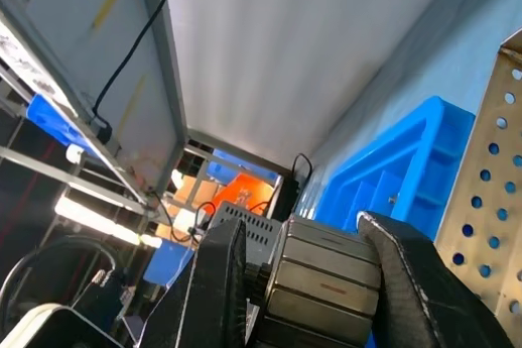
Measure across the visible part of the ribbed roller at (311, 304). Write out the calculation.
True span: about 2.2 cm
Edge pixels: (265, 292), (370, 321)
Span in pixels = sqrt((370 - 265)^2 + (321 - 292)^2) = 109 px
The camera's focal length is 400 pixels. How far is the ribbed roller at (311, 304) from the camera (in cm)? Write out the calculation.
Distance = focal length * true span / span in pixels = 400 * 2.2 / 109 = 8.1 cm
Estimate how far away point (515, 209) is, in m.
0.194
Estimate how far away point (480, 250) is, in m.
0.189
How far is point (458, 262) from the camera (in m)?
0.191
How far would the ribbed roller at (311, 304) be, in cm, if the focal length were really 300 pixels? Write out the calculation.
Distance = focal length * true span / span in pixels = 300 * 2.2 / 109 = 6.1 cm
